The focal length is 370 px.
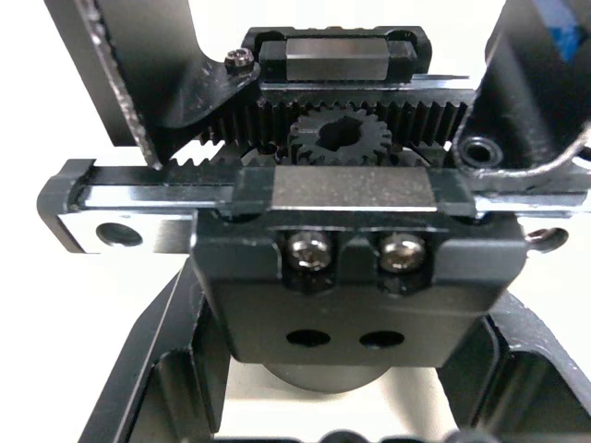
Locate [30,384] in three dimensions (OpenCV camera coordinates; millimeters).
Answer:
(-68, 43, 92)

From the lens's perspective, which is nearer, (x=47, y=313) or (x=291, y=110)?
(x=291, y=110)

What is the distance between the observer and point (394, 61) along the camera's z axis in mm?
63

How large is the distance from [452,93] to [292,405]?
7.7 centimetres

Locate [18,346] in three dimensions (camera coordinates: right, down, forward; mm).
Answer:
(-76, 35, 99)

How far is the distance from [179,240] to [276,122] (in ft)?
0.09

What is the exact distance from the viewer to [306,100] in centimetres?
6.3

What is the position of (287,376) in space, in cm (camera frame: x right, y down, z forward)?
(-0.1, 3.6, 8.4)

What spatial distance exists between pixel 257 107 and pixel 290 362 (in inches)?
1.76

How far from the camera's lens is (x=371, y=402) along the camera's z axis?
86 mm

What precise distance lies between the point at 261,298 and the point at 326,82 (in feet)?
0.13

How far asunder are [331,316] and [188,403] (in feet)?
0.10

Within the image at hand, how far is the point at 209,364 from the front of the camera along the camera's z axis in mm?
64

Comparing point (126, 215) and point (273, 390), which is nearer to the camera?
point (126, 215)

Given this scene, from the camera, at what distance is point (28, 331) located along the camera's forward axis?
102 mm

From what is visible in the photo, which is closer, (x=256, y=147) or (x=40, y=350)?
(x=256, y=147)

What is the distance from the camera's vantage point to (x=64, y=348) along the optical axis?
0.10 metres

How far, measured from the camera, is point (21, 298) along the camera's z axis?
0.11 meters

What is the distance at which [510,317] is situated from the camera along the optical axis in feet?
0.21

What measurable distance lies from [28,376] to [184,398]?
0.06 meters

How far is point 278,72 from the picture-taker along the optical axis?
0.07 meters
